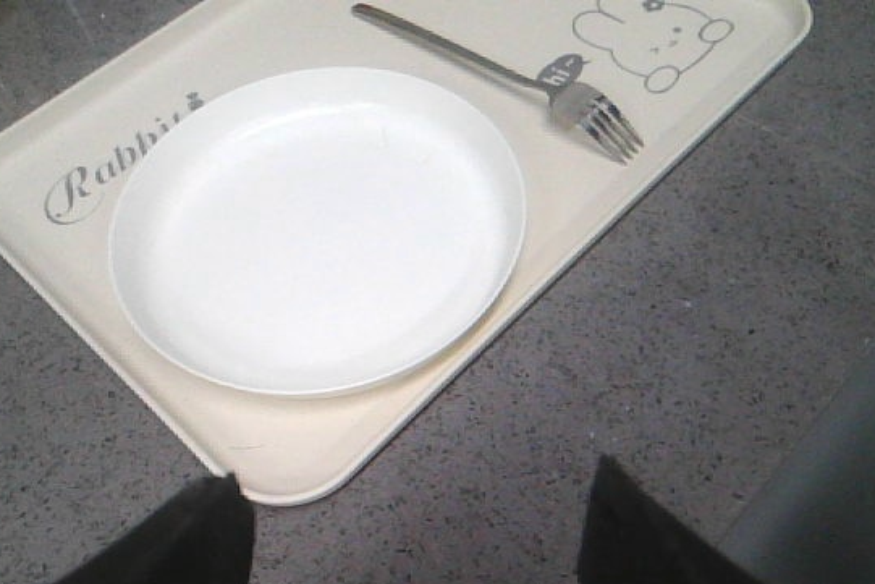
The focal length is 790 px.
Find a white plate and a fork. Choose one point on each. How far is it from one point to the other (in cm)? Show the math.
White plate: pixel (316, 233), depth ≈ 36.4 cm
Fork: pixel (579, 104), depth ≈ 37.4 cm
Difference in the image plane ≈ 13.8 cm
Depth difference = 37.4 - 36.4 = 1.0 cm
Distance = sqrt(difference in the image plane^2 + depth difference^2) = sqrt(13.8^2 + 1.0^2) = 13.8 cm
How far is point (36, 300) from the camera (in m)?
0.363
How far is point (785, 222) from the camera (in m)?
0.350
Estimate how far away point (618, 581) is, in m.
0.107
